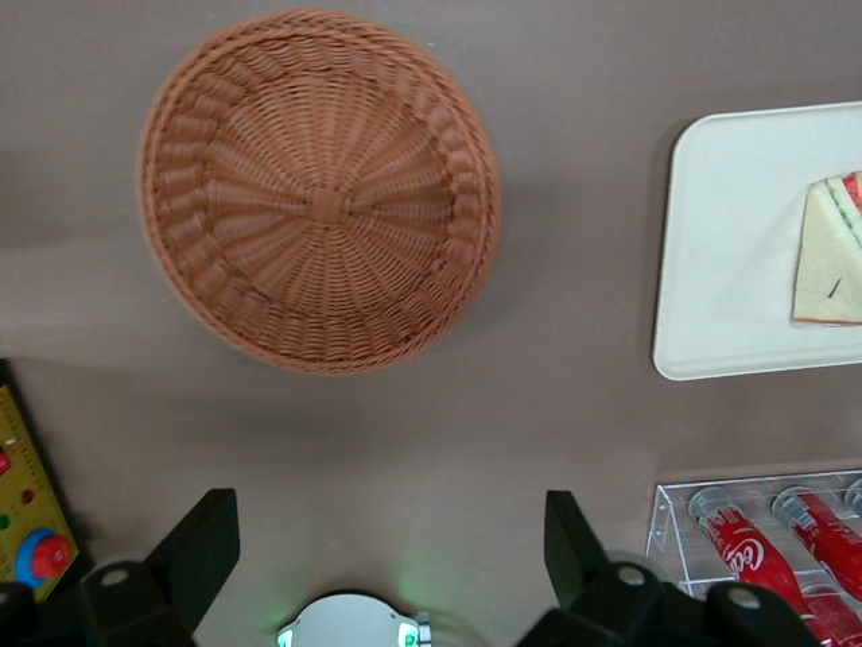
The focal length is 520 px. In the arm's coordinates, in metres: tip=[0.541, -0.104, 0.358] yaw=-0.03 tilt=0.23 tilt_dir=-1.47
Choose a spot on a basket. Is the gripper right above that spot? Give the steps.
Basket: pixel (321, 189)
Where the gripper would land: (406, 244)
Error right in the picture ≈ -0.074 m
Error up in the picture ≈ 0.051 m
Picture right, in the arm's axes = (cos(yaw), sin(yaw)) = (cos(-0.03), sin(-0.03)) = (1.000, -0.030)
Picture up, in the arm's axes = (-sin(yaw), cos(yaw)) = (0.030, 1.000)
Move = error right · picture right + error up · picture up = -0.074 · (1.000, -0.030) + 0.051 · (0.030, 1.000) = (-0.072, 0.053) m
Target = tip + move = (0.541, -0.104) + (-0.072, 0.053) = (0.469, -0.051) m
Length of the move = √((-0.072)² + 0.053²) = 0.089 m
Lined up (within 0.02 m)? 0.089 ≥ 0.02, so no
